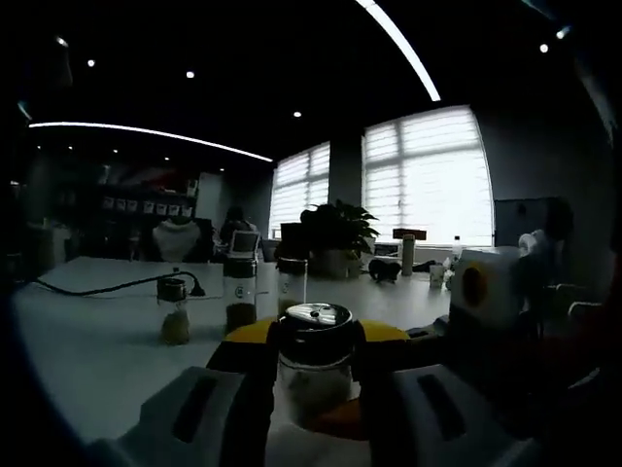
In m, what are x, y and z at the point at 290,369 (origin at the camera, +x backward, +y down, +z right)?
(-0.096, 0.077, -0.016)

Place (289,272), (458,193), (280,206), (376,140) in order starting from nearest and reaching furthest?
1. (289,272)
2. (458,193)
3. (376,140)
4. (280,206)

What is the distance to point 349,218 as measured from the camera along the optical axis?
3.147 feet

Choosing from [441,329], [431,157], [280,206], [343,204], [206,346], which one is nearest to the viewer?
[441,329]

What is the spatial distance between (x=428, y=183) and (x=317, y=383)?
253.4 cm

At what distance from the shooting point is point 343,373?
0.312 feet

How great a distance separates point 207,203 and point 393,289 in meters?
5.028

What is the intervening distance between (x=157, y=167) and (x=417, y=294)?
5.543m

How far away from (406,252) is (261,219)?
404.3cm

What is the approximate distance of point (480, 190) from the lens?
165.9 centimetres

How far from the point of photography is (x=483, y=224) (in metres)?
1.633

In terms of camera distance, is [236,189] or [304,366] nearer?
[304,366]

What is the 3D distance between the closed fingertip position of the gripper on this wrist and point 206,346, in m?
0.209

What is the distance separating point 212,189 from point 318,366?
5505 mm

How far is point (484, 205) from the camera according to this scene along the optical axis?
63.98 inches

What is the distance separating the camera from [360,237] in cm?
94.8

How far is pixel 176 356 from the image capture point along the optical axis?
0.174 m

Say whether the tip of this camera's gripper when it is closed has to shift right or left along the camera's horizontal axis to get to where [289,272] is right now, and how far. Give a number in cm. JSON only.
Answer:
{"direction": "left", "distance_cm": 4.8}

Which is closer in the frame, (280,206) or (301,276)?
(301,276)

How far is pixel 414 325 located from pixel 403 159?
8.244ft

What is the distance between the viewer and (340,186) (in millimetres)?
3046

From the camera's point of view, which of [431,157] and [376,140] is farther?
[376,140]

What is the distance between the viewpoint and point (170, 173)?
3.936m

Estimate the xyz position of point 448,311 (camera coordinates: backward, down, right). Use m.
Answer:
(-0.398, 0.193, 0.321)

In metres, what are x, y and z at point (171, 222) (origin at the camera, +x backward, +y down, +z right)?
(-0.977, -0.061, -0.858)

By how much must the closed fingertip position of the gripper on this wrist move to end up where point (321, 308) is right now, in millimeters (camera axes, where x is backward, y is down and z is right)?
(2, -3, 5)

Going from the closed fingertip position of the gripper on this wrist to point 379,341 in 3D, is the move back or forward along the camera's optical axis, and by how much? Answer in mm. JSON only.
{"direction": "back", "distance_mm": 45}
